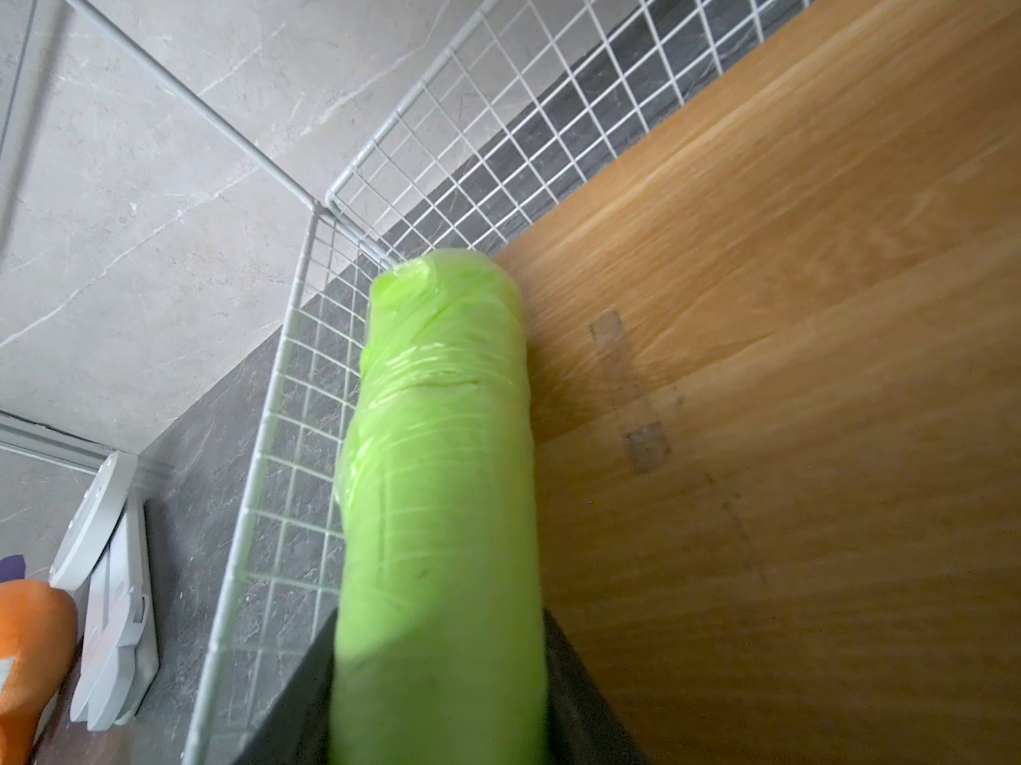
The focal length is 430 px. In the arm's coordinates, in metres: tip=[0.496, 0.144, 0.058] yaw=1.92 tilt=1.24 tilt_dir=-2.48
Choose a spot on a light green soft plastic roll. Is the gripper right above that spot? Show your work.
Light green soft plastic roll: at (438, 643)
Spot straight below the gripper: (450, 627)
Error right in the image ~ 0.018 m (as if seen from straight overhead; perspective puts the point's pixel left of the landing spot)
Error up in the image ~ -0.007 m
Image right, in the arm's axes = (cos(yaw), sin(yaw)) = (cos(1.92), sin(1.92)) = (-0.342, 0.940)
Image up, in the arm's axes = (-sin(yaw), cos(yaw)) = (-0.940, -0.342)
Move = error right * image right + error up * image up = 0.018 * (-0.342, 0.940) + (-0.007) * (-0.940, -0.342) = (0.000, 0.019) m
Target = tip + move = (0.496, 0.144) + (0.000, 0.019) = (0.496, 0.163) m
Distance to move = sqrt(0.000**2 + 0.019**2) = 0.019 m
Lined up (within 0.02 m)? 0.019 < 0.02, so yes
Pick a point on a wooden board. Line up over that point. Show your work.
Wooden board: at (805, 291)
Spot straight below the gripper: (450, 627)
Error right in the image ~ 0.087 m
Error up in the image ~ 0.061 m
Image right, in the arm's axes = (cos(yaw), sin(yaw)) = (cos(1.92), sin(1.92)) = (-0.342, 0.940)
Image up, in the arm's axes = (-sin(yaw), cos(yaw)) = (-0.940, -0.342)
Move = error right * image right + error up * image up = 0.087 * (-0.342, 0.940) + 0.061 * (-0.940, -0.342) = (-0.087, 0.061) m
Target = tip + move = (0.496, 0.144) + (-0.087, 0.061) = (0.409, 0.205) m
Distance to move = sqrt((-0.087)**2 + 0.061**2) = 0.106 m
Lined up already (within 0.02 m)? 0.106 >= 0.02, so no
